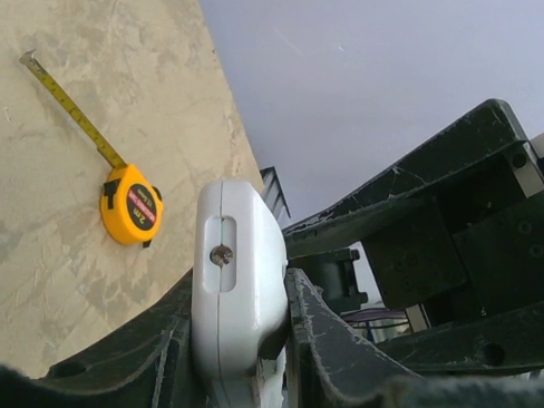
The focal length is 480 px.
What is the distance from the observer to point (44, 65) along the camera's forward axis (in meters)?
0.35

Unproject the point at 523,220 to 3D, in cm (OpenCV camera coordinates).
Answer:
(9.7, 0.6, 18.4)

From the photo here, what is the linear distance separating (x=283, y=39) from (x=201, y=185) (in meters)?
0.30

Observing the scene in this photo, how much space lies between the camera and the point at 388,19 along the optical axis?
0.68m

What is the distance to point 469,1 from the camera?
65.2cm

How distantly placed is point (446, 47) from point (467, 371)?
61.3 cm

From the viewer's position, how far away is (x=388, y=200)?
19.6 cm

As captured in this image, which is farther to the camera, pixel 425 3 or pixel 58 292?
pixel 425 3

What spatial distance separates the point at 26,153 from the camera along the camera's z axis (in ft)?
1.05

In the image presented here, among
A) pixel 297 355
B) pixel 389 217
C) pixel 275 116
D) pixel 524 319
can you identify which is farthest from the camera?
pixel 275 116

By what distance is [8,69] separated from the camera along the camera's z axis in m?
0.32

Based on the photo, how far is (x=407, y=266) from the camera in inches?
8.52

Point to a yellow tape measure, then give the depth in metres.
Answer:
[130,204], 0.386 metres

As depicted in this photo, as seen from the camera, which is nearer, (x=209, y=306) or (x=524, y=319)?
(x=209, y=306)

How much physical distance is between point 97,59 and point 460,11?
1.652 feet

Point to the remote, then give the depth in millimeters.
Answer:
(240, 282), 103 millimeters

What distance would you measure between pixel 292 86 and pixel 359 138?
5.36 inches

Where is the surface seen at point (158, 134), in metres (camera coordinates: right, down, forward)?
(-0.116, -0.072, 0.492)

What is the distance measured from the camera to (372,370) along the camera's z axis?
74mm
